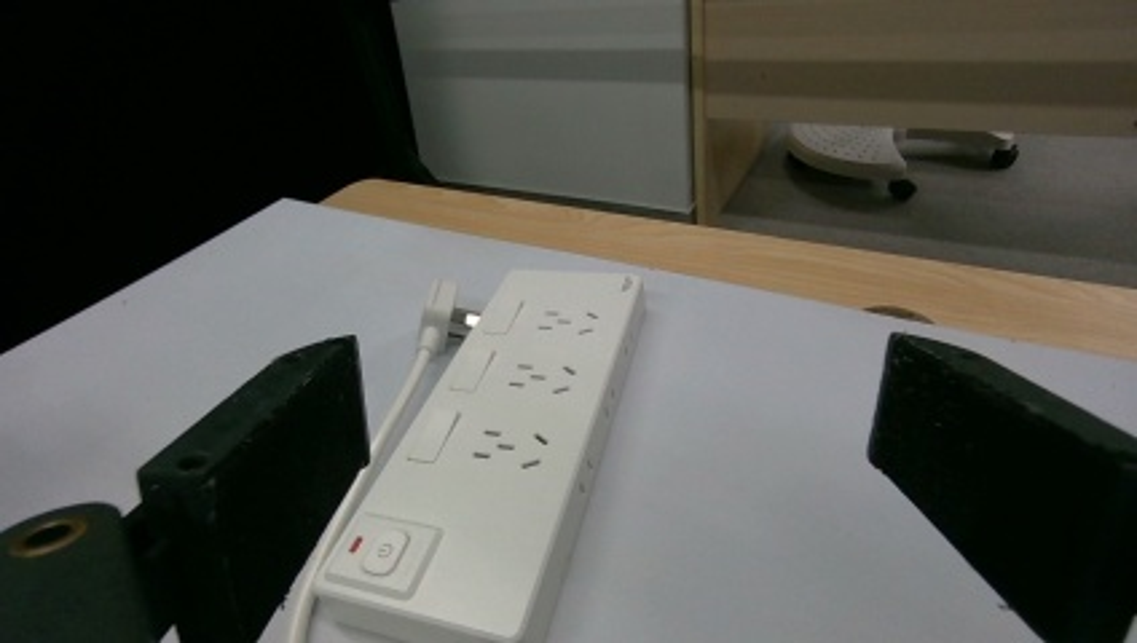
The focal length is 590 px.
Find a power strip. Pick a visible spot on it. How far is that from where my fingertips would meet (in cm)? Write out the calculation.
Where the fingertips would meet: at (613, 355), depth ≈ 11.2 cm
Power strip: at (443, 569), depth ≈ 21.2 cm
Forward = object depth - fingertip depth = 21.2 - 11.2 = 10.0 cm
Right of the fingertips ≈ -5.4 cm
Down from the fingertips ≈ 8.4 cm
Total distance = sqrt(forward^2 + right^2 + down^2) = sqrt(10.0^2 + (-5.4)^2 + 8.4^2) = 14.1 cm
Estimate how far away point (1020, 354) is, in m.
0.289
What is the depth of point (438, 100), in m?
1.631
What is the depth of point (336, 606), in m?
0.213
